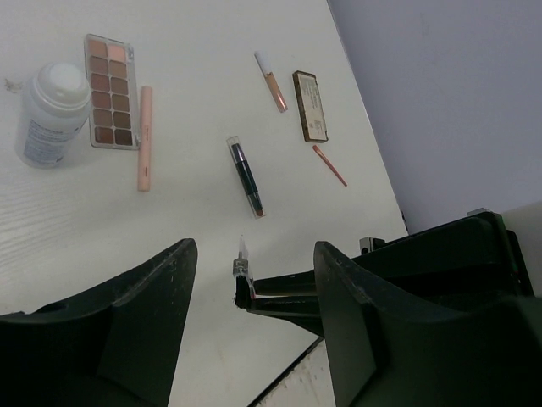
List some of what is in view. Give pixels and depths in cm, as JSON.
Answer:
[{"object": "white table", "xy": [170, 220], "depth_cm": 40.0}]

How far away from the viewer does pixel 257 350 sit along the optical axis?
447 millimetres

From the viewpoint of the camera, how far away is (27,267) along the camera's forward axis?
30.4cm

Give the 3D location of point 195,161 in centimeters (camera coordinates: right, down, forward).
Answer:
(-9.5, -6.2, 43.5)

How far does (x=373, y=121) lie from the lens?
0.79m

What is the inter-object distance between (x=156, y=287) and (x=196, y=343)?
0.33 metres

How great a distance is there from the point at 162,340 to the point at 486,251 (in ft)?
0.45

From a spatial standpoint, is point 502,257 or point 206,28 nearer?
point 502,257

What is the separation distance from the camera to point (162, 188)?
1.314ft

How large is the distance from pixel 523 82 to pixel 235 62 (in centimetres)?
50.4

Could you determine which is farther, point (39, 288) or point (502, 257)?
point (39, 288)

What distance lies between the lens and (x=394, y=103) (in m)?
0.74

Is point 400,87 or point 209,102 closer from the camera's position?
point 209,102

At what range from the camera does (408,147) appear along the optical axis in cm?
75.0

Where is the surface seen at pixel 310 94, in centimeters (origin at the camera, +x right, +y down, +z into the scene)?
(7.6, -20.5, 59.5)

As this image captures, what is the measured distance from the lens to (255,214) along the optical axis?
0.48 m

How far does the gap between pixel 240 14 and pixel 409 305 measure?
0.57 m

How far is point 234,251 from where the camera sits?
0.45 meters
